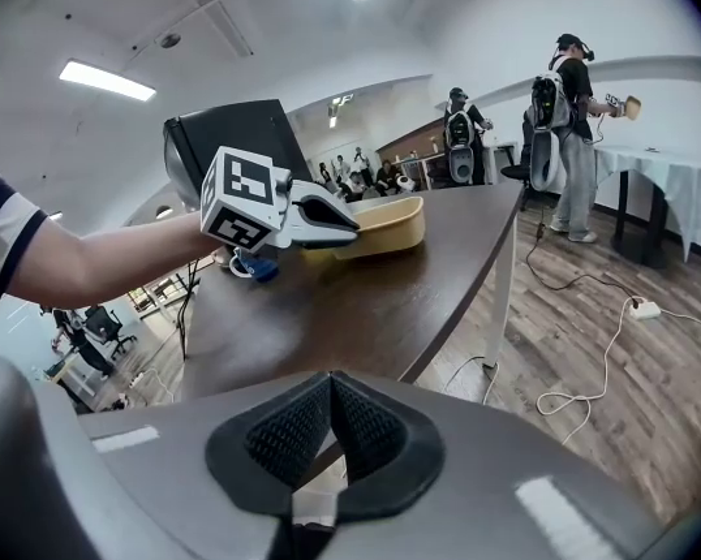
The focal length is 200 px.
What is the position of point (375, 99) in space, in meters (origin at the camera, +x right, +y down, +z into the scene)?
(0.777, -4.732, 4.037)

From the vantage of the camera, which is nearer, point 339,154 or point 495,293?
point 495,293

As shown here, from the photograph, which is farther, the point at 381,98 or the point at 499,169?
the point at 381,98

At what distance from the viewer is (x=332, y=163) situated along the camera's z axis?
5052 millimetres

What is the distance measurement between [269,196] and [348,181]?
5.54 m

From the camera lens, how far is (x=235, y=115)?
1.425 feet

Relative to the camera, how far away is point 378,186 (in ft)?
15.98

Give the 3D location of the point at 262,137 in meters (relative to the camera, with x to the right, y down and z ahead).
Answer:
(-0.283, -0.469, 0.515)

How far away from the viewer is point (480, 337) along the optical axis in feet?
3.24

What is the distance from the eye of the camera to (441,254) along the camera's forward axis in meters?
0.28

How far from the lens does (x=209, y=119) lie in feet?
1.26

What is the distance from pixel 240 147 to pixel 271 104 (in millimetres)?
223

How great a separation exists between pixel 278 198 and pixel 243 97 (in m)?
3.52

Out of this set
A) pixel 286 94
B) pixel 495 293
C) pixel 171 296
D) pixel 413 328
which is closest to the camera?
pixel 413 328

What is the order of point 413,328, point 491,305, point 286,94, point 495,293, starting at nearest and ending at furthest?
point 413,328 → point 495,293 → point 491,305 → point 286,94

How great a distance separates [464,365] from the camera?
2.949 ft

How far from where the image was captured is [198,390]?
0.20 m

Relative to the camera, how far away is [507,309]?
2.063 ft

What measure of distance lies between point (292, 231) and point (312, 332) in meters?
0.12

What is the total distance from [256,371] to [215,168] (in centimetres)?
22.0

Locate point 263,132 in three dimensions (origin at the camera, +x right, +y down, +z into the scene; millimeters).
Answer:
(-280, -490, 514)

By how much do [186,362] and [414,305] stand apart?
0.36 metres

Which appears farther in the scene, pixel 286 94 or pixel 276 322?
pixel 286 94
